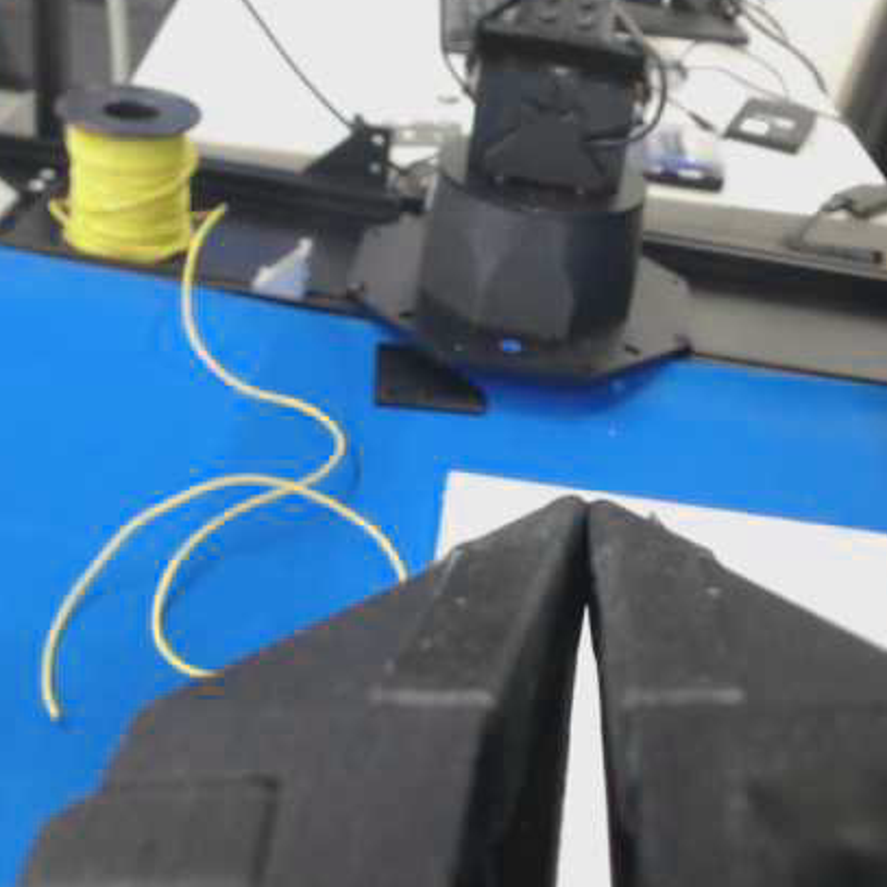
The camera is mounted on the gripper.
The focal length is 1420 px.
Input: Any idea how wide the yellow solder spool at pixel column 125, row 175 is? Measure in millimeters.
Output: 66 millimeters, roughly.
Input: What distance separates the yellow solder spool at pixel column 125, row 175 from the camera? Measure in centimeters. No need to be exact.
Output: 79 centimeters or so.
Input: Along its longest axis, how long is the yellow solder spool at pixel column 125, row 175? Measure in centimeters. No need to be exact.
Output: Best guess, 10 centimeters.
